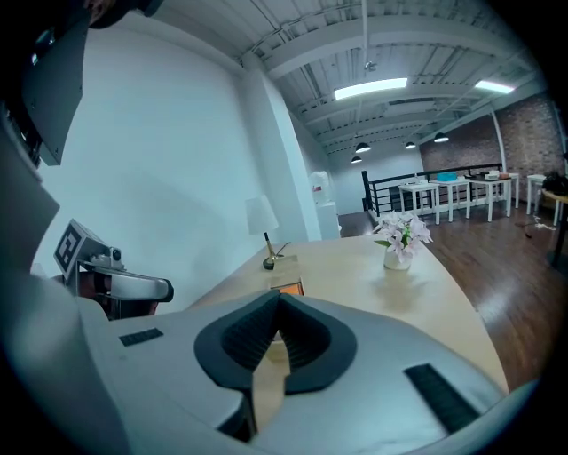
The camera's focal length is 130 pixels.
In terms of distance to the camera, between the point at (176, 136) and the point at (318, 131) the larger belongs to the point at (318, 131).
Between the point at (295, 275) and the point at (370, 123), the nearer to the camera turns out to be the point at (295, 275).
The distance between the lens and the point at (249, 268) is 30 inches.
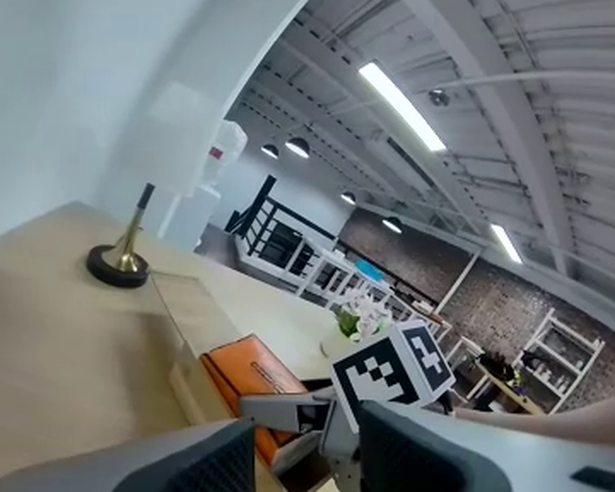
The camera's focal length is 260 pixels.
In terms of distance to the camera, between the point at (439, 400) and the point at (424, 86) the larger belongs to the point at (424, 86).
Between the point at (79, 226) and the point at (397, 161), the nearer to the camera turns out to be the point at (79, 226).
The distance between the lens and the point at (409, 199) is 198 inches.
